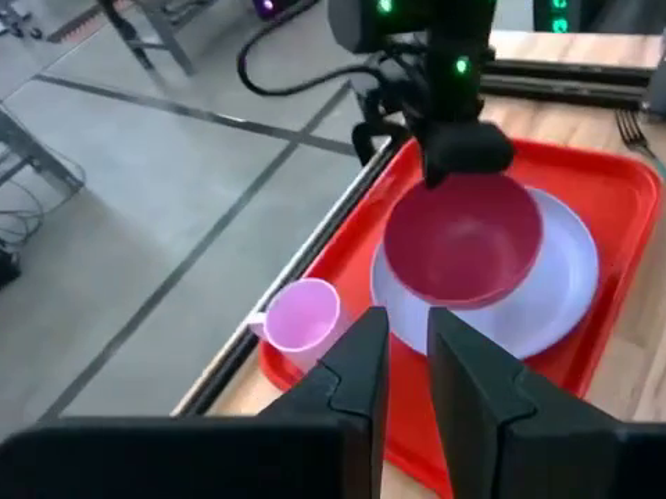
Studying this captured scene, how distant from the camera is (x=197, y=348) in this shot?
180.7 centimetres

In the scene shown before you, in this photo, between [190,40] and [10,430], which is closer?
[10,430]

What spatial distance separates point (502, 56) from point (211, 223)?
1742 mm

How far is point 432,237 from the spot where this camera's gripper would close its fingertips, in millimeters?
362

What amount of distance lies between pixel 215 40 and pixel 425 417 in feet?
12.687

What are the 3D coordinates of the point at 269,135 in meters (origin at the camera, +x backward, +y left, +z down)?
(-2.579, 0.349, -0.644)

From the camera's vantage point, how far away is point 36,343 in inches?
85.73

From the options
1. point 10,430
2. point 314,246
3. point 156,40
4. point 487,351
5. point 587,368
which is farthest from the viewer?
point 156,40

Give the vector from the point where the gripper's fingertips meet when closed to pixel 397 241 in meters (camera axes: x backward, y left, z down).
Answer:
(-0.334, -0.045, -0.028)

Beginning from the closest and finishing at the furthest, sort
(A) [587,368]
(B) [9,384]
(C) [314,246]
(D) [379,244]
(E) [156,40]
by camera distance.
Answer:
(A) [587,368] < (D) [379,244] < (C) [314,246] < (B) [9,384] < (E) [156,40]

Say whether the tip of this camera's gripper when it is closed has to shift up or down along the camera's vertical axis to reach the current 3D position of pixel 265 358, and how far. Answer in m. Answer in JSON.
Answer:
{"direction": "down", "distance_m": 0.107}

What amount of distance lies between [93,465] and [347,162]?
2.187 metres

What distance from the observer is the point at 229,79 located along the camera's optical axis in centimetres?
318.6

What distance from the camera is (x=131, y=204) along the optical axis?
2634 mm

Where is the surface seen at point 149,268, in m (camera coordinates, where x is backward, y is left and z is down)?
(-2.225, 0.872, 0.090)

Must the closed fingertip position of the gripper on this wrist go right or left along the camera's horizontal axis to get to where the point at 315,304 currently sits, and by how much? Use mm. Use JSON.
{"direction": "left", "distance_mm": 38}

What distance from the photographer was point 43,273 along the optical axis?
8.203ft

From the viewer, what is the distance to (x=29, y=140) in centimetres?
286.8

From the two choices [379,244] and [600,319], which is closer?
[600,319]

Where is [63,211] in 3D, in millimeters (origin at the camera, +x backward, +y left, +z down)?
(-2831, 1610, -228)

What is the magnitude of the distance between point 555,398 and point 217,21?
444.1 cm

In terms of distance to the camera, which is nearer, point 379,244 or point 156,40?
point 379,244

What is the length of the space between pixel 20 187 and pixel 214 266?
196.6 cm

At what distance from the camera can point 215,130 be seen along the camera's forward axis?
281.4 centimetres

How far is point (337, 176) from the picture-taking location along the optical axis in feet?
7.035

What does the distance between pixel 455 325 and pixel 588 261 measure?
446 mm

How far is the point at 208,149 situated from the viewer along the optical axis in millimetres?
2717
